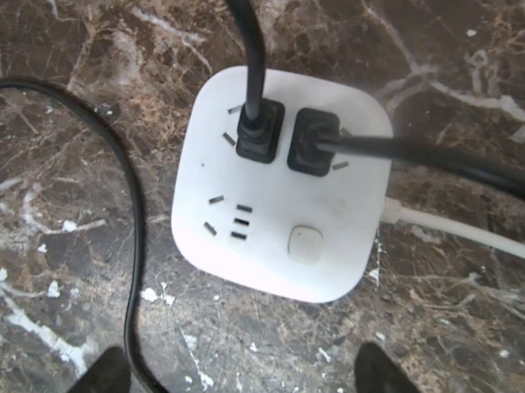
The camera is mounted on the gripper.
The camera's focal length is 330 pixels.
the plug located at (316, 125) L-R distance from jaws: 0.033 m right
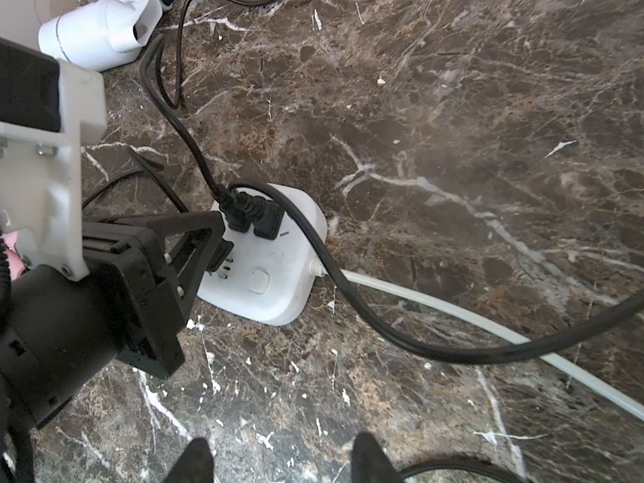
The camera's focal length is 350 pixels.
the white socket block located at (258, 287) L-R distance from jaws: 0.017 m left
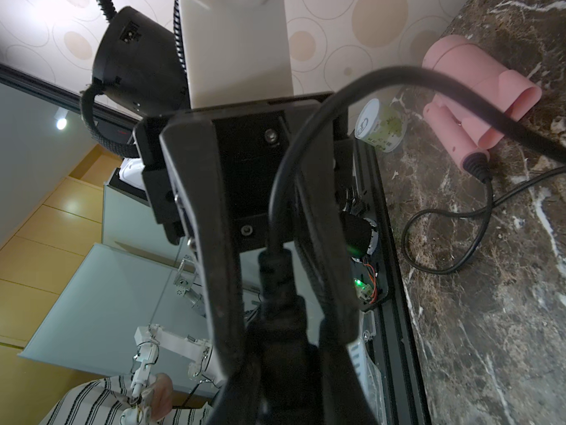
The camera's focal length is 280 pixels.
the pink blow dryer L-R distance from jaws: 0.196 m right
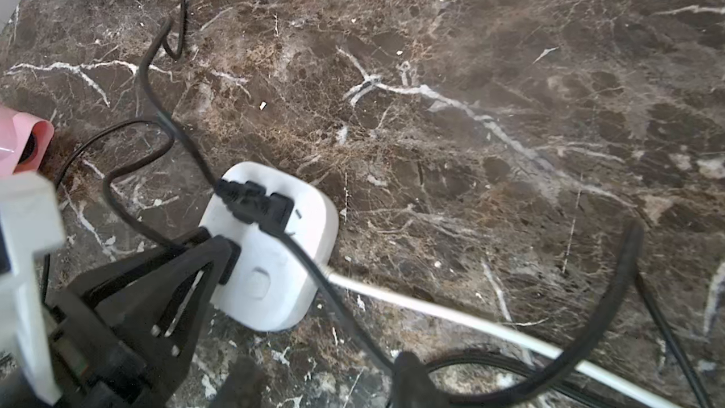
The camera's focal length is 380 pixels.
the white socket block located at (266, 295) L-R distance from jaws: 0.040 m left
